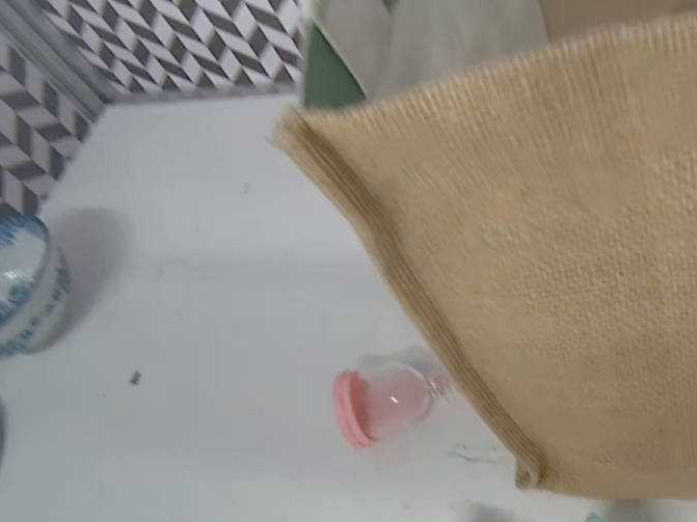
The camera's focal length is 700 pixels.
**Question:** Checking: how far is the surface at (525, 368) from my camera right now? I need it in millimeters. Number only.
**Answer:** 240

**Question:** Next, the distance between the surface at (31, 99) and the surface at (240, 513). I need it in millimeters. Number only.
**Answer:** 503

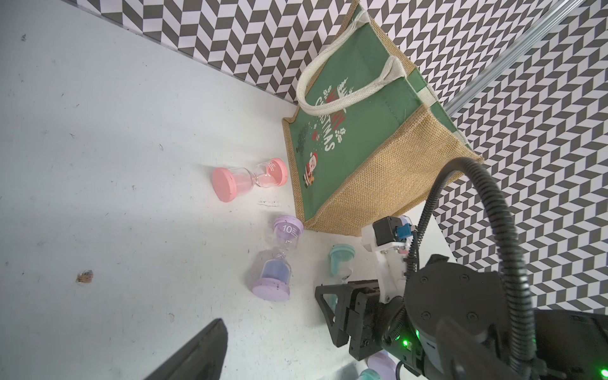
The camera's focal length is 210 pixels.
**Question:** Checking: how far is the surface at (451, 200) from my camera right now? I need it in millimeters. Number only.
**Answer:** 757

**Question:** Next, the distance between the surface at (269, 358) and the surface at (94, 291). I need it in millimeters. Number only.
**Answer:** 178

